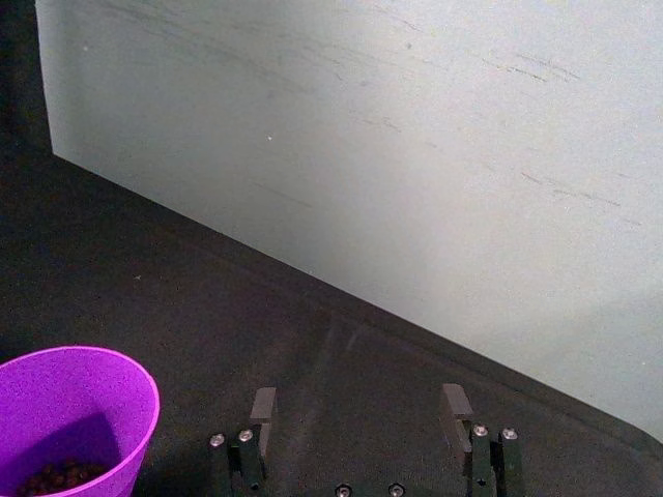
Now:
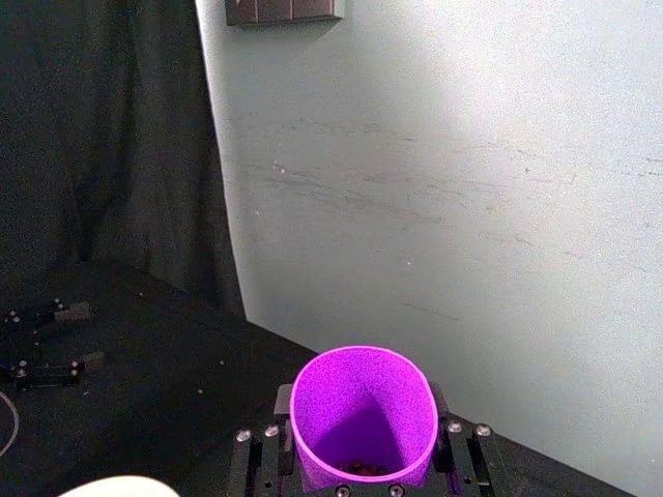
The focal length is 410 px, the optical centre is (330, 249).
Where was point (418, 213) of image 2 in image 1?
[287, 79]
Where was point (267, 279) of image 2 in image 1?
[93, 141]
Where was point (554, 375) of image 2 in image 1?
[393, 269]
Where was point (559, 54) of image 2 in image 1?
out of view
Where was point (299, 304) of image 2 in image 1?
[132, 178]
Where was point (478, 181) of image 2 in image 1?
[358, 50]
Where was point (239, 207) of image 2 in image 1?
[61, 37]
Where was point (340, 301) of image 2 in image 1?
[183, 177]
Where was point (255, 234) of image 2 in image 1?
[81, 79]
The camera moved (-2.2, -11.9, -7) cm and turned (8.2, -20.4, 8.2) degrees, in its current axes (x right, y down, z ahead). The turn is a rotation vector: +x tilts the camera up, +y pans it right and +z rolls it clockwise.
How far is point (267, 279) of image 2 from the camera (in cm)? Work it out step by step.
Same point in image 1: (93, 141)
Lens distortion: small
With the camera's turn undone = (93, 141) rotated by (-8.2, 20.4, -8.2) degrees = (256, 232)
Shift in y = 232 - 279 = -47 px
Pixels from centre = 232 - 249 = -17 px
Depth = (focal length * move down - pixels from centre * move ahead) / shift = (410 * (-11.9) - (-17) * (-7)) / (-47) = (-4879 - 119) / (-47) = -4998 / (-47) = 106.3 cm
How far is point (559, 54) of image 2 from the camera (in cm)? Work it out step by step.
Same point in image 1: out of view, so can't triangulate
Estimated depth: about 55.7 cm
